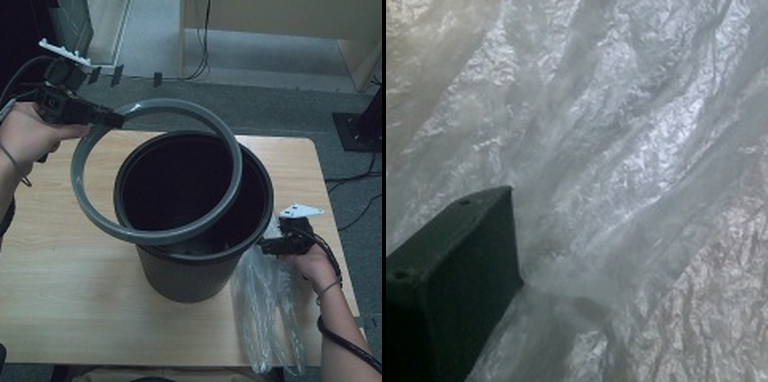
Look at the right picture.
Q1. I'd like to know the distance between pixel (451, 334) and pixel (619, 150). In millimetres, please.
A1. Roughly 66 mm.

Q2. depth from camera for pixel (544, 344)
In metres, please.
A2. Looks like 0.095 m.

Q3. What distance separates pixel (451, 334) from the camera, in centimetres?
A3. 6.9 cm or so.

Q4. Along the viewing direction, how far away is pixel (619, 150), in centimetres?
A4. The camera is 11.8 cm from pixel (619, 150).

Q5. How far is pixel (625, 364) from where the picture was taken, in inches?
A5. The depth is 3.5 in.

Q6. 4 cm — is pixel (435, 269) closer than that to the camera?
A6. No

